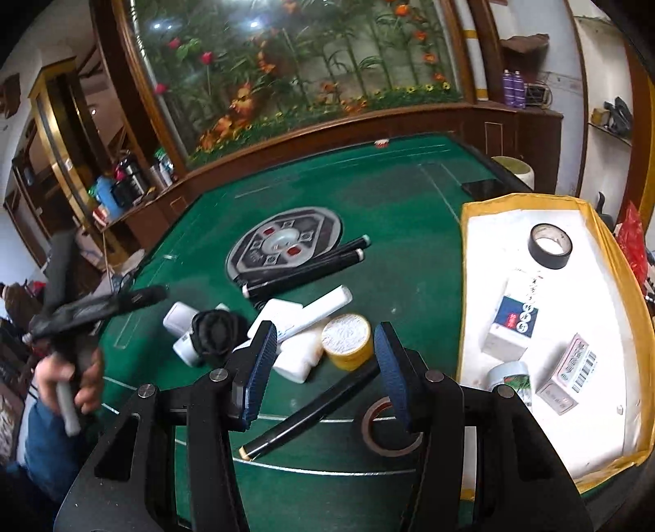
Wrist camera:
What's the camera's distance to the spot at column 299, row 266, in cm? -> About 30.1 centimetres
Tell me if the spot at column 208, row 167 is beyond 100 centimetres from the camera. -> Yes
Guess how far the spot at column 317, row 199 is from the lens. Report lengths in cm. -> About 46.0 centimetres
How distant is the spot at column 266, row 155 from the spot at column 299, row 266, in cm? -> About 117.7 centimetres
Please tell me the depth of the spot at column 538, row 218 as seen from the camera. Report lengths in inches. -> About 8.4 inches
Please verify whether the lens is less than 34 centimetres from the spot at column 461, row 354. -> Yes
